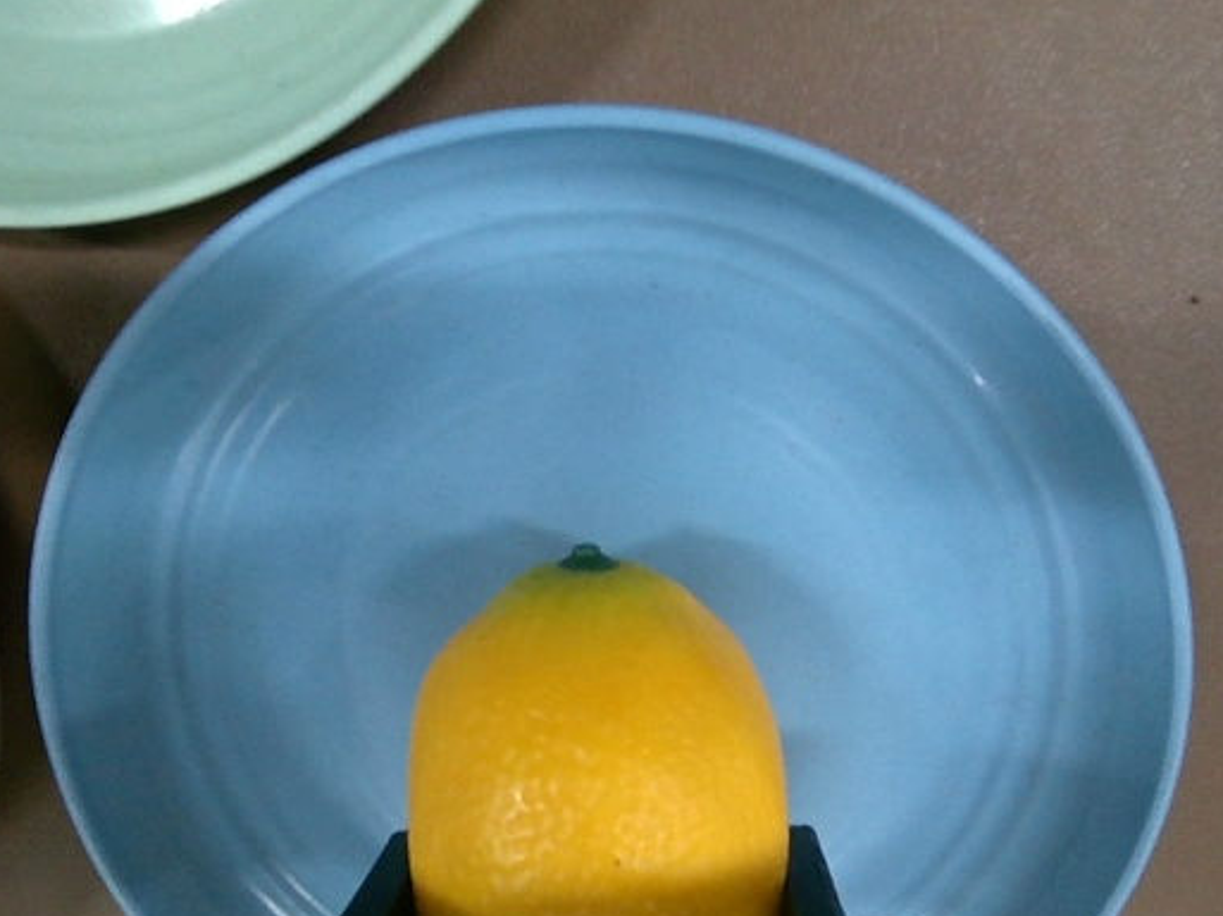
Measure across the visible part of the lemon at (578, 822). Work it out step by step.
Real span ≈ 5.6 cm
Opposite edges: (408, 822), (787, 822)
Apparent span = 787 - 408 = 379 px
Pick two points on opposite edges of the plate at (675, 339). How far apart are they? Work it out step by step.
Real span ≈ 18.1 cm
Opposite edges: (36, 553), (1173, 536)
Apparent span = sqrt((1173 - 36)^2 + (553 - 536)^2) = 1137 px
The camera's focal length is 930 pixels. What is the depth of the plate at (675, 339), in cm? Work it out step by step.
Depth = focal length * real span / apparent span = 930 * 18.1 / 1137 = 14.8 cm
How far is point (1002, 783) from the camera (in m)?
0.171
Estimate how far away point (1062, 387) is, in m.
0.141
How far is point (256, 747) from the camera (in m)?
0.176
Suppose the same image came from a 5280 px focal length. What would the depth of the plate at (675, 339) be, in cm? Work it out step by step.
Depth = focal length * real span / apparent span = 5280 * 18.1 / 1137 = 84.1 cm
